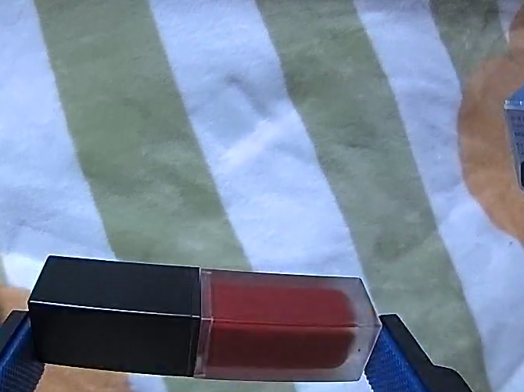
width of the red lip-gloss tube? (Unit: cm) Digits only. 3
